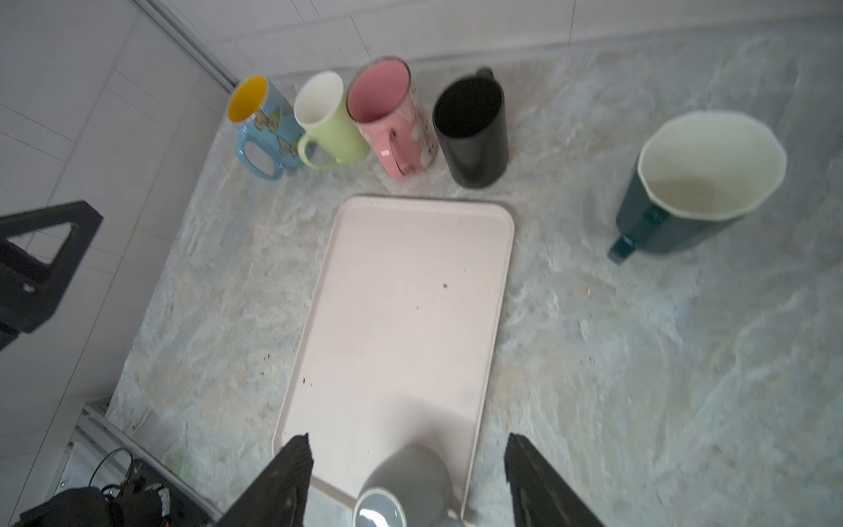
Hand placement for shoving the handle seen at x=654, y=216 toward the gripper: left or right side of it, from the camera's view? Right
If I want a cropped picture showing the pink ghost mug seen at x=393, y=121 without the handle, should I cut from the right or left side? Right
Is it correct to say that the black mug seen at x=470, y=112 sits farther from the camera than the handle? Yes
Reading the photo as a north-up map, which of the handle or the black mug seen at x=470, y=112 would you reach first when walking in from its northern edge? The black mug
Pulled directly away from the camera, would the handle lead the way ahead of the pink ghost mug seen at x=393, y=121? No
